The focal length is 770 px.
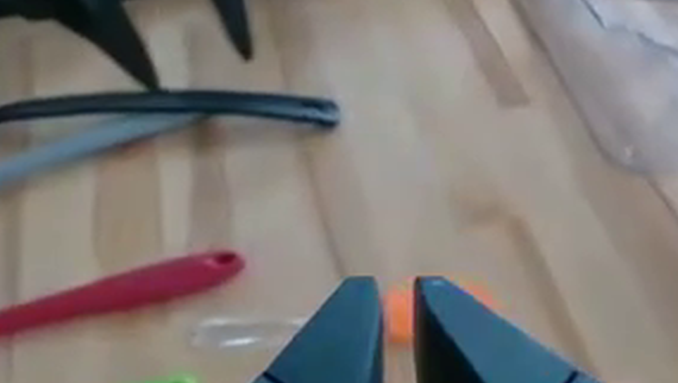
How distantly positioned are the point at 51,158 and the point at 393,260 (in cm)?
23.9

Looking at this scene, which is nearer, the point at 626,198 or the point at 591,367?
the point at 591,367

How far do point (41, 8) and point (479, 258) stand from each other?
0.279 m

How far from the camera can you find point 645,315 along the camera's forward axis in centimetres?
43.3

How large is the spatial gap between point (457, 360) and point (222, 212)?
1.364 feet

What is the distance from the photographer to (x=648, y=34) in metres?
0.594

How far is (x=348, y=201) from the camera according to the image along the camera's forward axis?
0.495 m

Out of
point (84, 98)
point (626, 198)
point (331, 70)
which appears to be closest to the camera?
point (626, 198)

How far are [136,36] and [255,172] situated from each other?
242 millimetres

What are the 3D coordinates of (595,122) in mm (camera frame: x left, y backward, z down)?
(-176, -533, -47)

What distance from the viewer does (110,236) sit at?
48.0cm

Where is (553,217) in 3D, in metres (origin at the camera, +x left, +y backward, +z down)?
(-0.133, -0.482, 0.016)

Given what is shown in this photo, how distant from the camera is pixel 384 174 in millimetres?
509

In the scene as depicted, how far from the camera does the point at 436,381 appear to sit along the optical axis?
0.305 ft

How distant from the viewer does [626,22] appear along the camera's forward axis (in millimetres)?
604

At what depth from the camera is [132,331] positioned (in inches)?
17.08

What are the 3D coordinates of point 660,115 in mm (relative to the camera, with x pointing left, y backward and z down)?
(-222, -536, -53)

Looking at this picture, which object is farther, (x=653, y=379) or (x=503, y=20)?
(x=503, y=20)

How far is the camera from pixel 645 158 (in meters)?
0.509

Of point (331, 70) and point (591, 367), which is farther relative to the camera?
point (331, 70)

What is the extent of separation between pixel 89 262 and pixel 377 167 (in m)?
0.191

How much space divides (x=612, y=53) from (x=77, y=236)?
40.2cm

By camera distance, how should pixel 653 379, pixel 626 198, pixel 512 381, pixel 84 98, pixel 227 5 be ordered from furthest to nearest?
1. pixel 84 98
2. pixel 626 198
3. pixel 653 379
4. pixel 227 5
5. pixel 512 381
